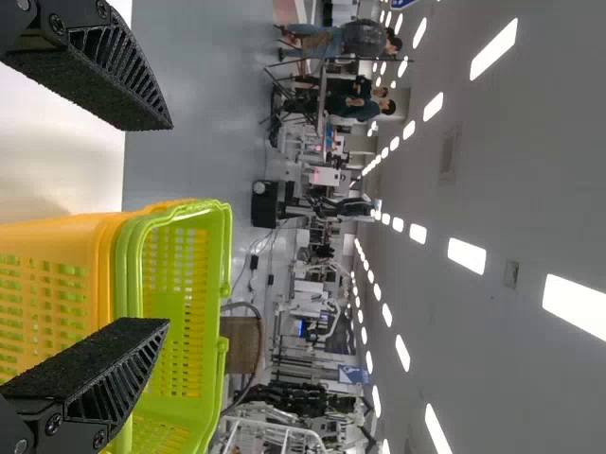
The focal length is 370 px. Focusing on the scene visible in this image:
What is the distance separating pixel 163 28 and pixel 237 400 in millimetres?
2152

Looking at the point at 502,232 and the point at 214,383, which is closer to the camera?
the point at 214,383

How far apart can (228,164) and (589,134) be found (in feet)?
9.485

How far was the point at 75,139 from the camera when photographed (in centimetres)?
51.2

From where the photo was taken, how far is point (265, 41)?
15.001ft

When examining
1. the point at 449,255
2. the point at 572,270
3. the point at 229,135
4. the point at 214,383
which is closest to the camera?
the point at 214,383

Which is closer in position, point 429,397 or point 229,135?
point 229,135

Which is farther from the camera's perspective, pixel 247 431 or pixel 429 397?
pixel 429 397

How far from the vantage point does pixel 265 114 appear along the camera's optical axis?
193.13 inches

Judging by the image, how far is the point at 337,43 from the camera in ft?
17.457

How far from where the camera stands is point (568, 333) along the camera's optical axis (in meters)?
2.556

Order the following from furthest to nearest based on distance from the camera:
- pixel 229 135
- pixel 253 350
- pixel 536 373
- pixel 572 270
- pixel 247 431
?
1. pixel 247 431
2. pixel 229 135
3. pixel 536 373
4. pixel 572 270
5. pixel 253 350

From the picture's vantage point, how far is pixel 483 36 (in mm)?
4575

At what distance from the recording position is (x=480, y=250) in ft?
13.256

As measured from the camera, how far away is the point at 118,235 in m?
0.293

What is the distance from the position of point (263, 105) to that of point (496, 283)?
3382 mm

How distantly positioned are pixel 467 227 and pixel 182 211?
4.674 metres

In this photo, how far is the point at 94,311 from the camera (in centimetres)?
29.1

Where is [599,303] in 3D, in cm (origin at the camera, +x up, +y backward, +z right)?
(-48.6, -223.6, 180.7)

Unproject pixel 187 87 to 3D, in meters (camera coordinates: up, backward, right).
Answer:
(0.949, -2.581, -0.803)

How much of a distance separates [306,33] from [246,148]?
214.1 centimetres

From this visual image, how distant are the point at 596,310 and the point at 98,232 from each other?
9.269 ft

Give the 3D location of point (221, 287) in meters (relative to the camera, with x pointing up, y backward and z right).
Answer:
(-0.092, -0.539, -0.117)
